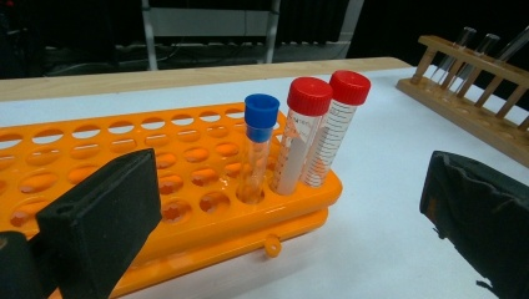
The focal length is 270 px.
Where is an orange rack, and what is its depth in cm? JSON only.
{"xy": [213, 227], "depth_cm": 14.9}
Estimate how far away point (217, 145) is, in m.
0.201
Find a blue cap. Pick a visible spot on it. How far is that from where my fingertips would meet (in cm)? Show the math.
Where the fingertips would meet: at (287, 167), depth ≈ 11.4 cm
Blue cap: at (261, 109), depth ≈ 12.2 cm
Forward = object depth - fingertip depth = 12.2 - 11.4 = 0.8 cm
Right of the fingertips ≈ -1.1 cm
Down from the fingertips ≈ -2.6 cm
Straight-line distance = √(forward² + right² + down²) = √(0.8² + (-1.1)² + (-2.6)²) = 2.9 cm
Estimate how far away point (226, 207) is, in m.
0.161
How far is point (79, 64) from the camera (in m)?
1.613
